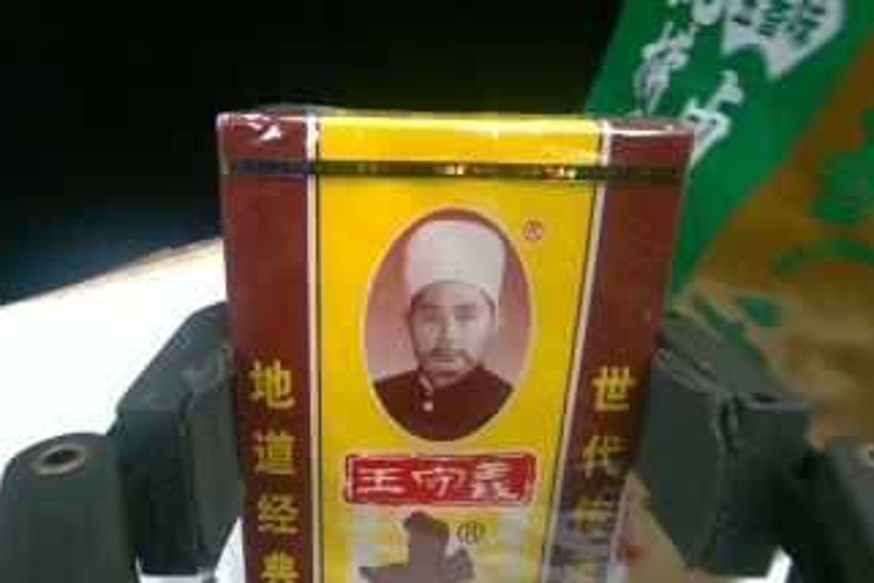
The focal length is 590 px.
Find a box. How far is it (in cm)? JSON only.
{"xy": [447, 241], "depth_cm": 7.8}
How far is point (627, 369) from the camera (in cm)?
8.3
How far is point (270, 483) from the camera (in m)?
0.09
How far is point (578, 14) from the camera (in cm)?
125.3
